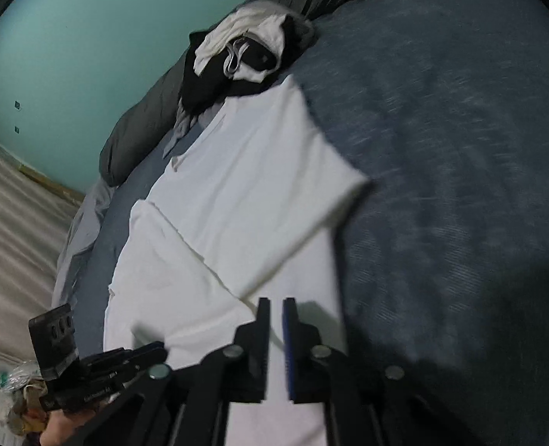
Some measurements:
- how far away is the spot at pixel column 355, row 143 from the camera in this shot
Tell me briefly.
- 165 mm or so.
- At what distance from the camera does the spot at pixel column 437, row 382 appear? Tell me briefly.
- 67 mm from the camera.
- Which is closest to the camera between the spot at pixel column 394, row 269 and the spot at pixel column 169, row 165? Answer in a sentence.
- I'd say the spot at pixel column 394, row 269.
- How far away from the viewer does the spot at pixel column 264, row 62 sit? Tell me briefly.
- Close to 355 mm.
